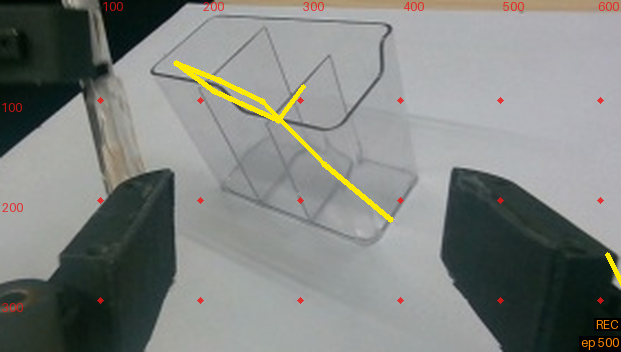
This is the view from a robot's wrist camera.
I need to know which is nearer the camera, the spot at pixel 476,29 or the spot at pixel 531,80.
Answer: The spot at pixel 531,80.
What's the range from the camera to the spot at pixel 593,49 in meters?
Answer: Approximately 0.325 m.
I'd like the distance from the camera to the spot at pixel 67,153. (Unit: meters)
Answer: Approximately 0.427 m.
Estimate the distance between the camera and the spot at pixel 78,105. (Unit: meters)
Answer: Approximately 0.490 m.
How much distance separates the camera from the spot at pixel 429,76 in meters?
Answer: Approximately 0.355 m.
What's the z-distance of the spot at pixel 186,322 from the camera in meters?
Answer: Approximately 0.264 m.
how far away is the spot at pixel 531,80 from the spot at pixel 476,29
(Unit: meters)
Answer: Approximately 0.077 m.
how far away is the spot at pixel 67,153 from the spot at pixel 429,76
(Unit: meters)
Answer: Approximately 0.323 m.
